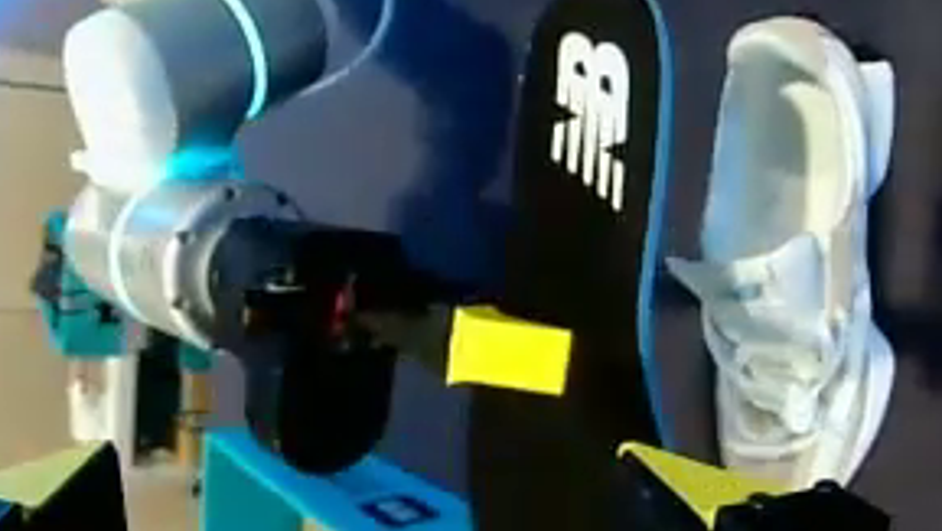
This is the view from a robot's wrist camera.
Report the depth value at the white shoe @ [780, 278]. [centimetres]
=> around 24.9 cm
